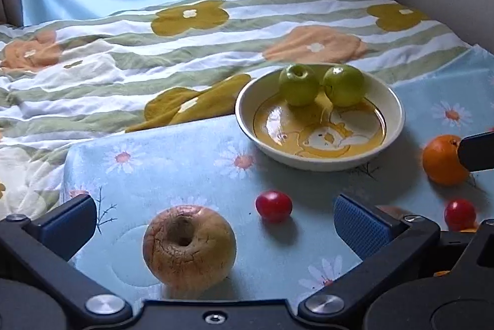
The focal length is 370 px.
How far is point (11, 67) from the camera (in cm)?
112.6
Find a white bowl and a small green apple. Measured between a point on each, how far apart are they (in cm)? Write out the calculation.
White bowl: at (264, 87), depth ~ 48.2 cm
Small green apple: at (300, 85), depth ~ 43.9 cm
Difference across the image ~ 3.8 cm
Depth difference = 48.2 - 43.9 = 4.3 cm
Total distance = sqrt(difference across the image**2 + depth difference**2) = sqrt(3.8**2 + 4.3**2) = 5.7 cm
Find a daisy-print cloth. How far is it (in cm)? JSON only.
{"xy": [302, 250], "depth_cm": 30.3}
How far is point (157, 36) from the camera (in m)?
1.160
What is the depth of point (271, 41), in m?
1.054
